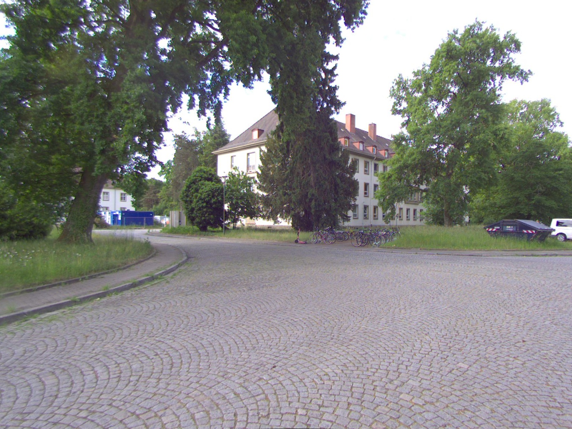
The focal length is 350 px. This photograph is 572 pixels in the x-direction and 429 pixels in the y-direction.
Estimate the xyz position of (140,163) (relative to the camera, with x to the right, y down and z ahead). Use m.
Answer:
(-4.81, -1.61, 11.85)

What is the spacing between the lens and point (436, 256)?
13.5 metres

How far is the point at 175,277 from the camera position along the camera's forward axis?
955 centimetres

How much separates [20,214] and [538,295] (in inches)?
938

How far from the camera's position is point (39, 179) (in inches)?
699

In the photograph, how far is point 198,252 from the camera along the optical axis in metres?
16.7

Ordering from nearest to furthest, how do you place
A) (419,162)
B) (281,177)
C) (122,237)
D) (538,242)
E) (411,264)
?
1. (411,264)
2. (122,237)
3. (538,242)
4. (281,177)
5. (419,162)

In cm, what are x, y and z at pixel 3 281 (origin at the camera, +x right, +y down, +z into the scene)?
(-566, 128, 727)

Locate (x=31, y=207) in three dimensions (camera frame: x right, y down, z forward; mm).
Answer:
(-12489, -351, 17829)

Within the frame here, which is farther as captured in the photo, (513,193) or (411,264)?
(513,193)

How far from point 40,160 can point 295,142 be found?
60.7 feet

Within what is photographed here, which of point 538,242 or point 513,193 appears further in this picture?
point 513,193

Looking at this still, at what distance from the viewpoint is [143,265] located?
1114 centimetres

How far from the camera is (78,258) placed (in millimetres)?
10340

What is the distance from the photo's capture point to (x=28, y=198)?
18268 mm

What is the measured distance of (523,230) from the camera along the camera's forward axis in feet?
67.5

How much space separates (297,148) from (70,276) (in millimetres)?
23522

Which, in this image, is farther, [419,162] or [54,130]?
[419,162]

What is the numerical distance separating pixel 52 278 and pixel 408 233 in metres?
18.7

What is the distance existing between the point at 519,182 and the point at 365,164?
71.3ft

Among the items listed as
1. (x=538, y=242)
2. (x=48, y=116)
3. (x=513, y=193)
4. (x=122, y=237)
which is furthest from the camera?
(x=513, y=193)

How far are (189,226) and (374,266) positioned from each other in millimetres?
32467

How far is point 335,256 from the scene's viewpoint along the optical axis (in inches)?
545
